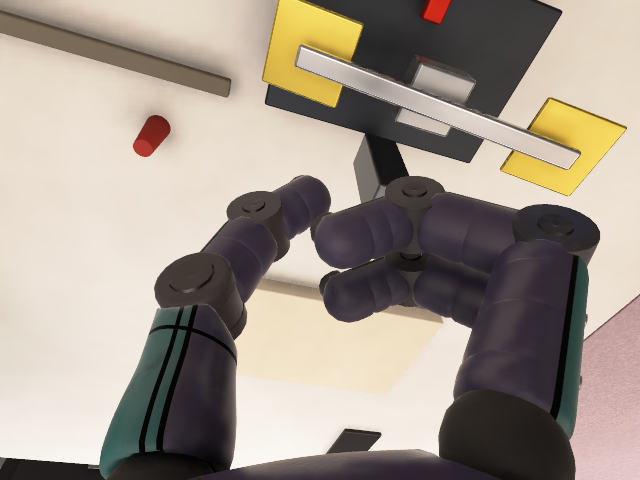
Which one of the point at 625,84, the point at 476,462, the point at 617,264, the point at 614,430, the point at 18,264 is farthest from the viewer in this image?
the point at 614,430

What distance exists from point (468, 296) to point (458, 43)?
25.7cm

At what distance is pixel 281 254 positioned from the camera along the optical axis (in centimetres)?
8.6

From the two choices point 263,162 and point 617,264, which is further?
point 617,264

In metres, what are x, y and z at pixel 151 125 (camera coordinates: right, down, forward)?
(-0.148, -0.101, 0.337)

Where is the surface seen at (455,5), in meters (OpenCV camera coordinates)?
(0.090, -0.155, 0.253)

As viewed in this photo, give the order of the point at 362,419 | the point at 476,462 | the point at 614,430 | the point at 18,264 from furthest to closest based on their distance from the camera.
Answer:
the point at 614,430, the point at 362,419, the point at 18,264, the point at 476,462

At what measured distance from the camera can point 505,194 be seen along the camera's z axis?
1.376 feet

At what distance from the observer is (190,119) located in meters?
0.355

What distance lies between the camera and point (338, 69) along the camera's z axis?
19.9cm

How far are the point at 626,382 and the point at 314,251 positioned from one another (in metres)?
1.124

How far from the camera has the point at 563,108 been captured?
0.664ft

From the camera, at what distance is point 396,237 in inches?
2.60

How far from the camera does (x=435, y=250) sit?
0.217 ft

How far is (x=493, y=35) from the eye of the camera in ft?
0.871

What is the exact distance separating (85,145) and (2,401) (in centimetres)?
57.5

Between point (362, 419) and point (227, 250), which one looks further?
point (362, 419)

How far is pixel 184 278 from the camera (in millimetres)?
66

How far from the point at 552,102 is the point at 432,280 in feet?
0.596

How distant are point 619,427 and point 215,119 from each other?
1583 mm

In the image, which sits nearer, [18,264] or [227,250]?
[227,250]

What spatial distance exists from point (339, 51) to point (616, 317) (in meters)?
0.994

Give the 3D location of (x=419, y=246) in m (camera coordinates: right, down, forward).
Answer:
(0.018, 0.001, 0.068)
